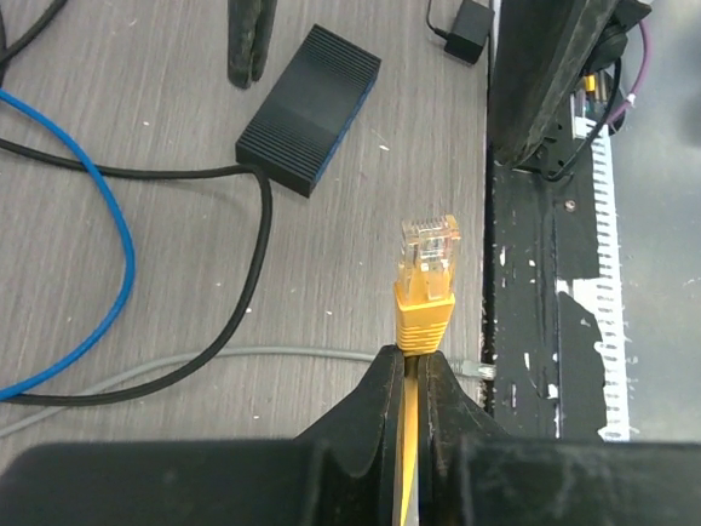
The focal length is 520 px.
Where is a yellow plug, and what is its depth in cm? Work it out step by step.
Position in the image: (425, 297)
Edges: (396, 282), (453, 287)
Size in pixels = sqrt((453 - 396)^2 + (287 - 282)^2) = 57 px
Physical size: about 1.3 cm
Depth = focal length * physical size / size in pixels = 520 * 1.3 / 57 = 11.9 cm
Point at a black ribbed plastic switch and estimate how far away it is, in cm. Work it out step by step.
Position in the image: (289, 139)
Edges: (273, 90), (345, 131)
Size in pixels = sqrt((345 - 273)^2 + (131 - 90)^2) = 83 px
Physical size: about 6.7 cm
Depth = focal length * physical size / size in pixels = 520 * 6.7 / 83 = 42.0 cm
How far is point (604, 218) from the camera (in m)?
0.507
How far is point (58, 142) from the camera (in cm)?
39.5
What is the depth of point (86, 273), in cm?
37.7
